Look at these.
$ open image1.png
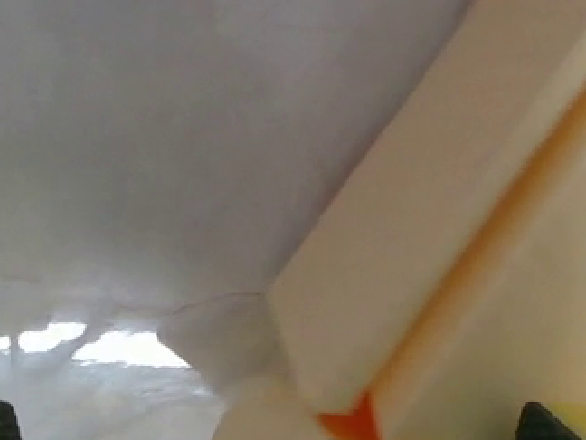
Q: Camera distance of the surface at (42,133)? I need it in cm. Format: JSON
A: {"result_cm": 11.7}
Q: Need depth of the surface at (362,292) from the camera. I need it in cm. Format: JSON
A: {"result_cm": 10.7}
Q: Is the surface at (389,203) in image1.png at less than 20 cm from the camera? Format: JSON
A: {"result": true}
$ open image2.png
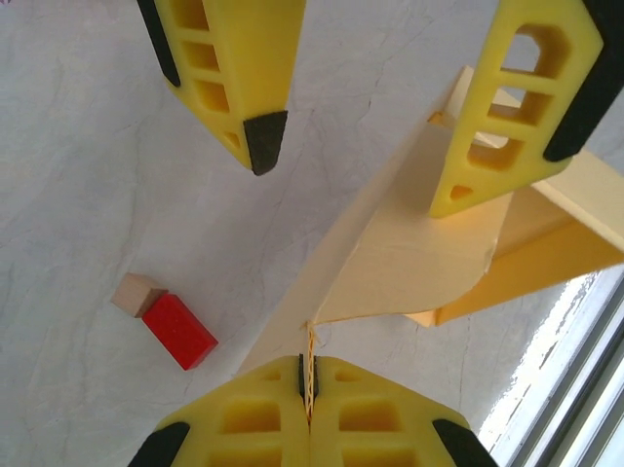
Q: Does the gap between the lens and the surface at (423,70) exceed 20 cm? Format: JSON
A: {"result": true}
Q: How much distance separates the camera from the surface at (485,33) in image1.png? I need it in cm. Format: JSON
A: {"result_cm": 11.7}
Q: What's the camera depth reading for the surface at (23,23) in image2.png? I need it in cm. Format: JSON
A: {"result_cm": 46.2}
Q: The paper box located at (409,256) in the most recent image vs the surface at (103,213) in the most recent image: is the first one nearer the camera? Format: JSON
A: {"result": true}
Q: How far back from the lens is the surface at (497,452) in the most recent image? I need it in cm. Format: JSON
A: {"result_cm": 28.8}
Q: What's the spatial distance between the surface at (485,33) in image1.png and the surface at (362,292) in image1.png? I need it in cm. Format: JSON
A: {"result_cm": 4.8}
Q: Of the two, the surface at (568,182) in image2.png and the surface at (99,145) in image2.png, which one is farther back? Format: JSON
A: {"result": "surface at (99,145) in image2.png"}
